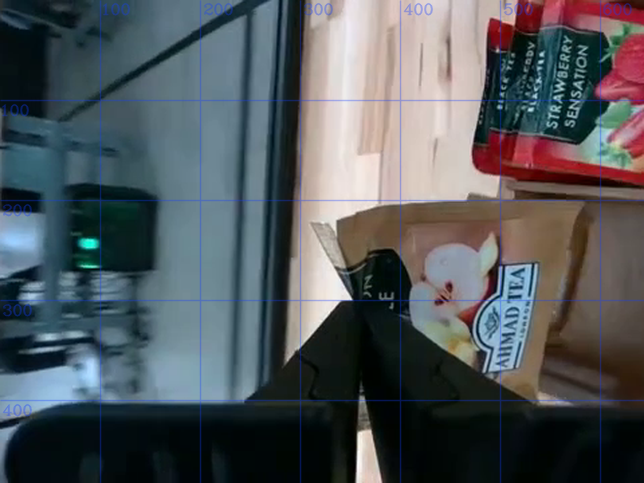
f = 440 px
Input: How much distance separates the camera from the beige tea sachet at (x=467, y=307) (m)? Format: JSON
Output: {"result_m": 0.11}
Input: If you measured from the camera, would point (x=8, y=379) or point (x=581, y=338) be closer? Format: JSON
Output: {"result": "point (x=581, y=338)"}
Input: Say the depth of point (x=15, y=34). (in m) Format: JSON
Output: {"result_m": 3.72}
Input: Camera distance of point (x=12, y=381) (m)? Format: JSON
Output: {"result_m": 2.81}
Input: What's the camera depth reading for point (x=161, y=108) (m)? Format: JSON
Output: {"result_m": 2.75}
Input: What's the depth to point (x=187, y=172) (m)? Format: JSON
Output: {"result_m": 2.46}
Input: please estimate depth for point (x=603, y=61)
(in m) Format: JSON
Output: {"result_m": 0.16}
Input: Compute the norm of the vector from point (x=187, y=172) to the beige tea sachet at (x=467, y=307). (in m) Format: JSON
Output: {"result_m": 2.52}
